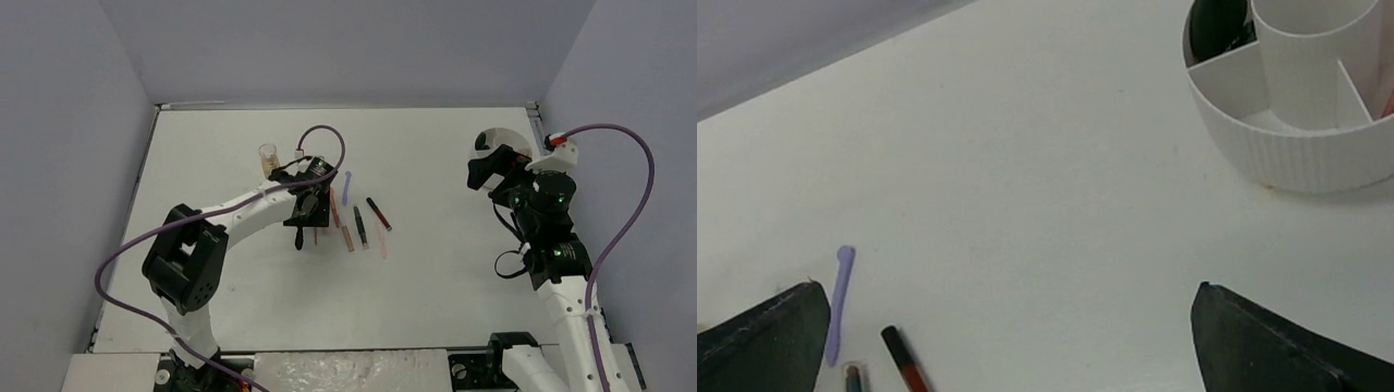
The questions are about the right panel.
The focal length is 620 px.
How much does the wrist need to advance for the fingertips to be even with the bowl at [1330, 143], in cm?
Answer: 14.8 centimetres
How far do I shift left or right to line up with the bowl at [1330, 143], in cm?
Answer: 16.4 centimetres to the right
